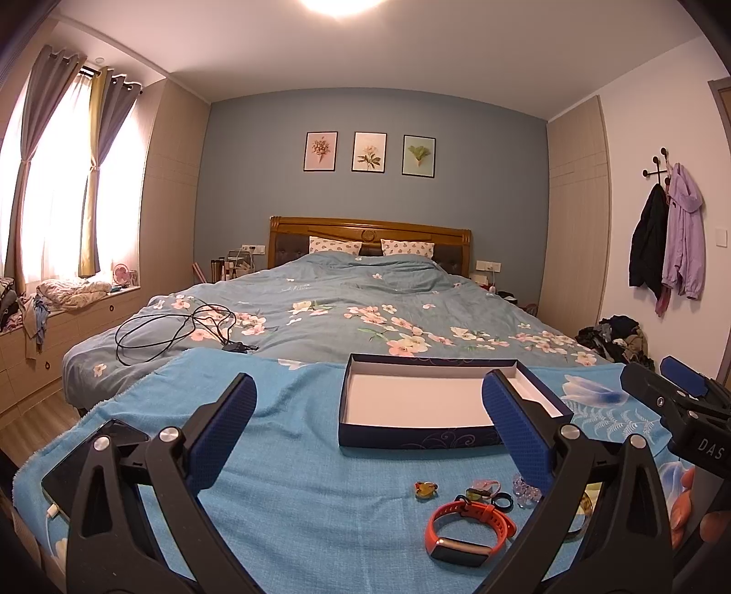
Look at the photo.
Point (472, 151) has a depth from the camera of 225 centimetres.
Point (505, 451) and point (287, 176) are 262 centimetres apart.
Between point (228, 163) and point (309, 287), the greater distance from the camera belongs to point (228, 163).
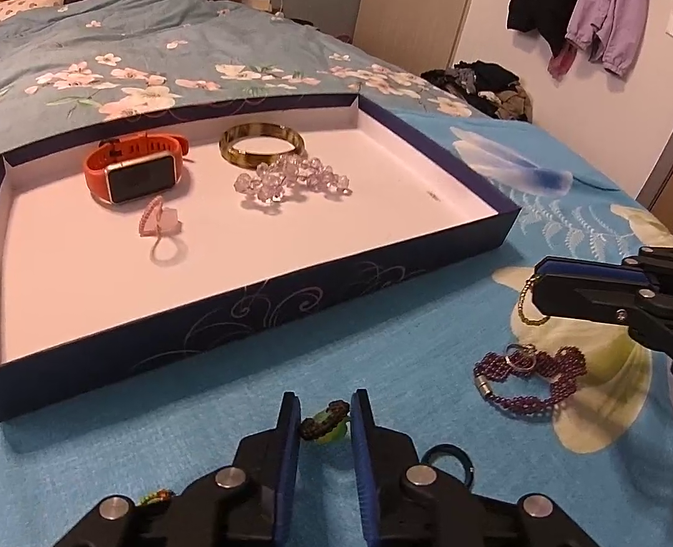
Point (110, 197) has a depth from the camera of 19 centimetres.
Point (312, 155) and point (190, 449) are 22 centimetres apart.
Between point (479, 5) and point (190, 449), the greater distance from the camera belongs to point (479, 5).
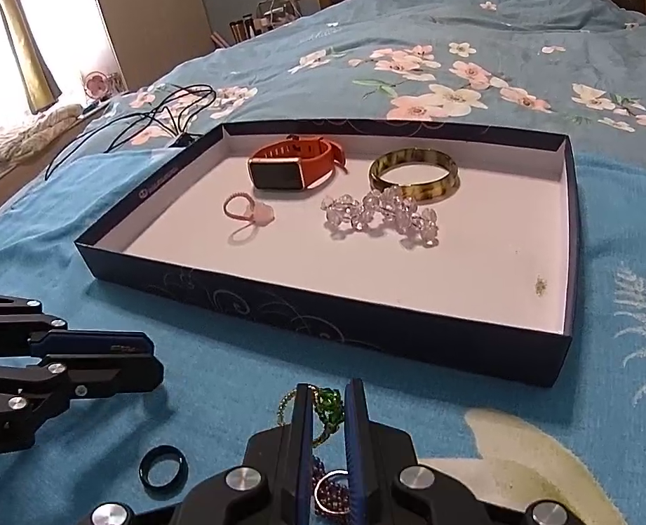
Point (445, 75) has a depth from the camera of 63 centimetres.
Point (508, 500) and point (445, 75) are 65 centimetres apart.
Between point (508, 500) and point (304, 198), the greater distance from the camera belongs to point (304, 198).
